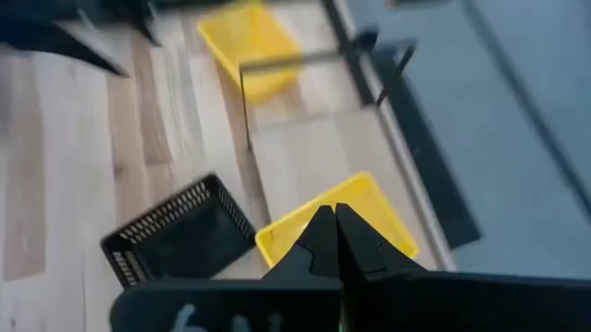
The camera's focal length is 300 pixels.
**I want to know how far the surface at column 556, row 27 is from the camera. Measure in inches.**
76.1 inches

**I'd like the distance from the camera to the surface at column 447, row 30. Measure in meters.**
1.801 meters

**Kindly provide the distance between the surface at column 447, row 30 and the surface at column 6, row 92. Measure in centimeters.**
203.3 centimeters

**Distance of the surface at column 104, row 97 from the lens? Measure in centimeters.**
46.8 centimeters

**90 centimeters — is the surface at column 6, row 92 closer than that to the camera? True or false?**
true

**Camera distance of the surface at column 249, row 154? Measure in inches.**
18.3 inches

